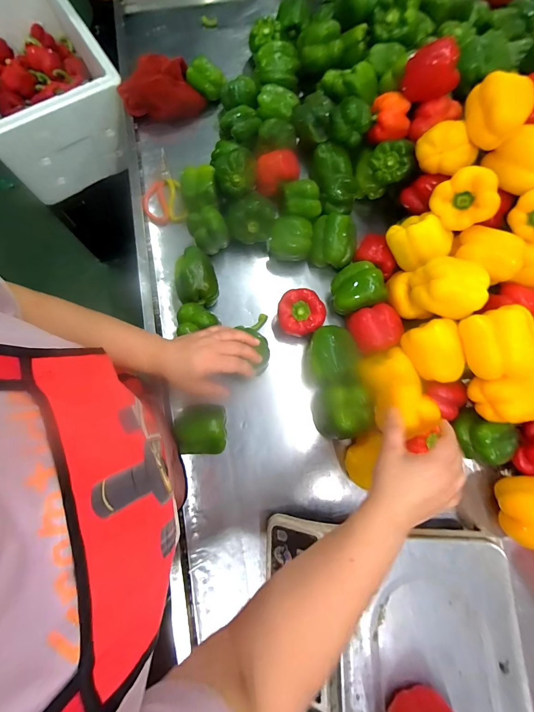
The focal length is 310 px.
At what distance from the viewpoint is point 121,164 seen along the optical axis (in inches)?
31.27

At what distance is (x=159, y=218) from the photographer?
23.94 inches

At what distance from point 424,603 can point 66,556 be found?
0.441 metres

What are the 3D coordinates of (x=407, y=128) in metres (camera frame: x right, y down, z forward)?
(0.251, -0.417, 0.538)

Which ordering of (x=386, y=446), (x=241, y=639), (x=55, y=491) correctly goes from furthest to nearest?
(x=386, y=446), (x=241, y=639), (x=55, y=491)

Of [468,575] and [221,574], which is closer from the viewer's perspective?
[468,575]

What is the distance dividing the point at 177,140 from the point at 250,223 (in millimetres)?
319

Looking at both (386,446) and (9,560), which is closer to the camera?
(9,560)

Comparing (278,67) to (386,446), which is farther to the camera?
(278,67)

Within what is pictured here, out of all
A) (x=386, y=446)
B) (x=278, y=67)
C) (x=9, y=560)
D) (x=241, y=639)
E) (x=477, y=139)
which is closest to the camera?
(x=9, y=560)

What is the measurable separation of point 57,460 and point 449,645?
0.512 m

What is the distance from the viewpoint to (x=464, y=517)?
0.565 meters

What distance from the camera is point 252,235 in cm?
57.7

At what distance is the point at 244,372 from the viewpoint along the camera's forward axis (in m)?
0.447

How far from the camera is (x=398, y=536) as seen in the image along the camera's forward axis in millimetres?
357

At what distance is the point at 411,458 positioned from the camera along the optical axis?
1.238 feet

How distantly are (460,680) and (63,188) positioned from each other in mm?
1216

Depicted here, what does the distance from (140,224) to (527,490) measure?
0.792m

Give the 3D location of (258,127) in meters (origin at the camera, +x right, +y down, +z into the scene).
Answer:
(-0.021, -0.489, 0.608)

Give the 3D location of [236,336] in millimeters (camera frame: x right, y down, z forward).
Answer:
(-48, -34, 451)

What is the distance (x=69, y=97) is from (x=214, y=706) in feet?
3.174

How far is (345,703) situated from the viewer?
426 millimetres

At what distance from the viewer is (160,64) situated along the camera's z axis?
0.621 m
